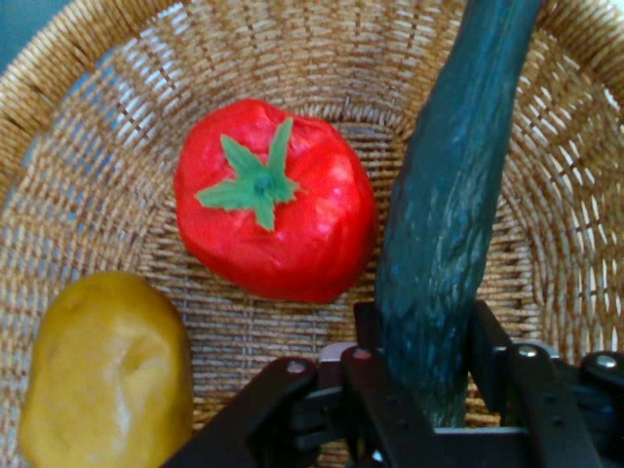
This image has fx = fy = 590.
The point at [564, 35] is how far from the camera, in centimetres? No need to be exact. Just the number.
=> 21
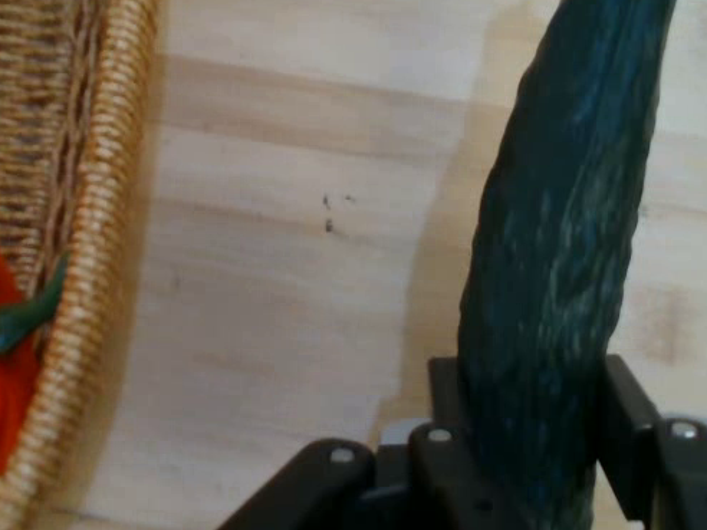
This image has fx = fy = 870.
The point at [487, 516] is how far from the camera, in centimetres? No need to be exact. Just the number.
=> 11
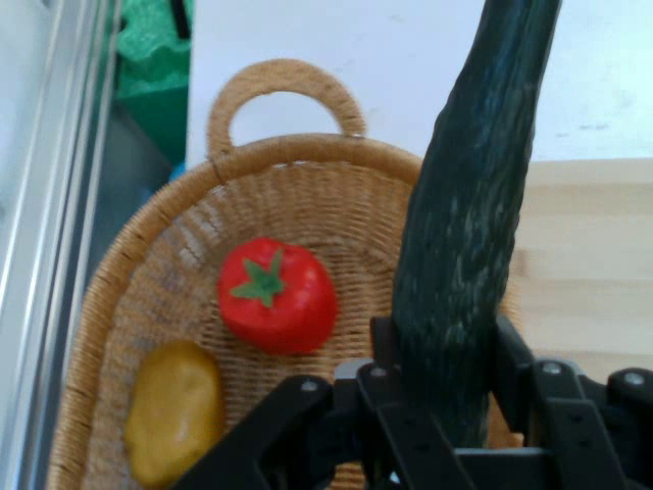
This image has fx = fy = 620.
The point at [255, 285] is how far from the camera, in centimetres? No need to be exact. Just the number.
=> 37
